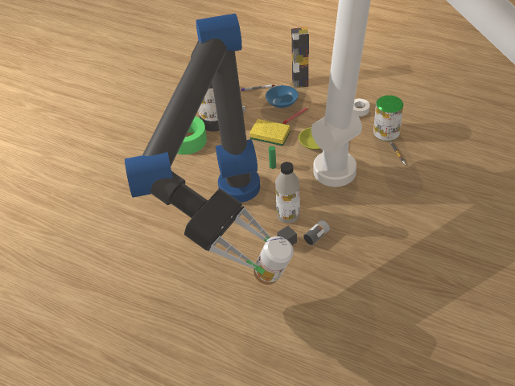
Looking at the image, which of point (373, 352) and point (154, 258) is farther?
point (154, 258)

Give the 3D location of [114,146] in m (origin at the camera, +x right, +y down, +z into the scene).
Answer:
(-0.410, -0.133, 1.933)

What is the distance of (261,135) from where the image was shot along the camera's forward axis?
1.90 metres

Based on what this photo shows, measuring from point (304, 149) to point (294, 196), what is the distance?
11.33 inches

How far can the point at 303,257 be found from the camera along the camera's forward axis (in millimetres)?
1617

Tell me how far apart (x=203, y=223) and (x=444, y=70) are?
1.11 meters

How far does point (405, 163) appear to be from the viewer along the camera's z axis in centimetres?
181.7

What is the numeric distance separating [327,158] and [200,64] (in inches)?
17.39

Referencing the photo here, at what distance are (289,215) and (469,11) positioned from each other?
2.287 ft

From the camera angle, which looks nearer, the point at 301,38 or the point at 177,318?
the point at 177,318

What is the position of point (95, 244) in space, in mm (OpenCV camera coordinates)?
(-404, 129, 1679)

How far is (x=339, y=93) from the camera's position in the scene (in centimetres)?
156.9

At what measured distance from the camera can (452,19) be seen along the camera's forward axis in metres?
2.30

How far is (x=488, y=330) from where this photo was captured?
1.45 meters

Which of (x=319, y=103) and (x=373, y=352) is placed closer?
(x=373, y=352)

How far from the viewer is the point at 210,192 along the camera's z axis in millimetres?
1785

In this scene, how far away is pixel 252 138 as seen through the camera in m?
1.92

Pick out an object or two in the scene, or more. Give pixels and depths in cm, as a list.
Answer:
- bowl (282, 96): 204.7 cm
- block (288, 235): 162.4 cm
